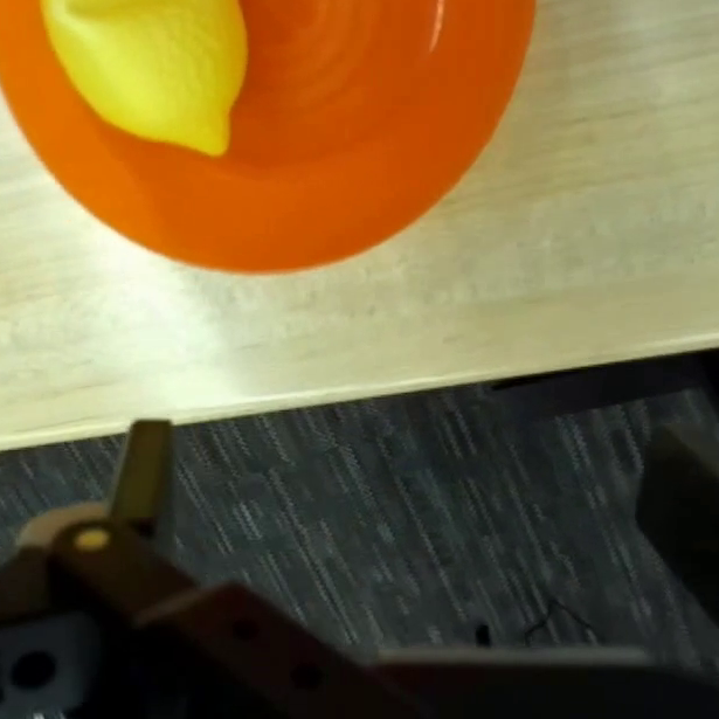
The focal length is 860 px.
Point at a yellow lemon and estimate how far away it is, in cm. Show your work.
Position in the image: (146, 41)
Edge pixels: (52, 46), (247, 46)
Size in the image = 247 − 52 = 195 px
Physical size ≈ 4.4 cm
Distance = focal length × physical size ÷ size in the image = 860 × 4.4 ÷ 195 = 19.4 cm
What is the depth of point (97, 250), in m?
0.262
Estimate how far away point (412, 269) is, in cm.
24.4
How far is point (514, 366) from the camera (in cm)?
24.9
